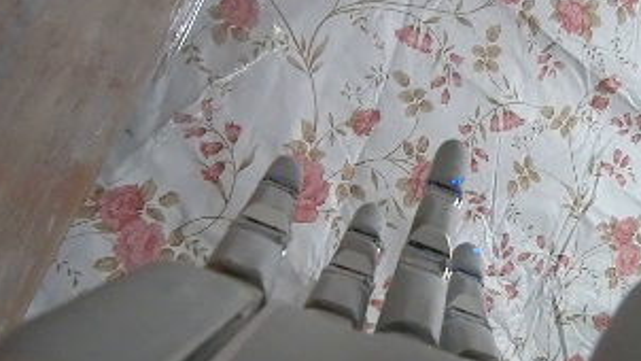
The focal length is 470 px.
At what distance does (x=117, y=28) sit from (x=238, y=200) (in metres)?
0.240

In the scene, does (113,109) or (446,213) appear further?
(113,109)

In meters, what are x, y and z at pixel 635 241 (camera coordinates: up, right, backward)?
(-0.093, 0.538, -0.703)

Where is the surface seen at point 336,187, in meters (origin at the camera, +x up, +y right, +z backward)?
(-0.011, 0.027, -0.672)

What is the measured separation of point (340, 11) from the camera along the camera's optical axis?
66.0 centimetres

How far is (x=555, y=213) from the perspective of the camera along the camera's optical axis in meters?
0.692

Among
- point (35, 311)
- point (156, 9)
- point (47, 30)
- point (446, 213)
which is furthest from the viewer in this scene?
point (35, 311)

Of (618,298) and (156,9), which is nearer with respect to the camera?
(156,9)

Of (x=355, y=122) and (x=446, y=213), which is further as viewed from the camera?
(x=355, y=122)

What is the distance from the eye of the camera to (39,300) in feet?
2.110

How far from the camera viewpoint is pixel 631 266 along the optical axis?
706mm

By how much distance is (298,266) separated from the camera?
67.0 centimetres

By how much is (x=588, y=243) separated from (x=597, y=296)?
0.090 metres

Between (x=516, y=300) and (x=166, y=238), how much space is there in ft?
1.654

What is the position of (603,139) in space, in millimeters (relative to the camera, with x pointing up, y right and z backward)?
(67, 462, -696)

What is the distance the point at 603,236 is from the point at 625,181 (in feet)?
0.311

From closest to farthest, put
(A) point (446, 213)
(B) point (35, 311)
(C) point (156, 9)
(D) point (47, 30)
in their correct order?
(A) point (446, 213) → (D) point (47, 30) → (C) point (156, 9) → (B) point (35, 311)

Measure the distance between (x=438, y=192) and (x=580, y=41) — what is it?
2.149ft

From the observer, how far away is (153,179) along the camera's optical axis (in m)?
0.660

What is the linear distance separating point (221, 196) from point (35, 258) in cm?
19.2

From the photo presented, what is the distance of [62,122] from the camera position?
1.547 feet

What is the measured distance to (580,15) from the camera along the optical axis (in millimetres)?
672

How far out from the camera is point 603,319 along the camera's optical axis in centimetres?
70.8
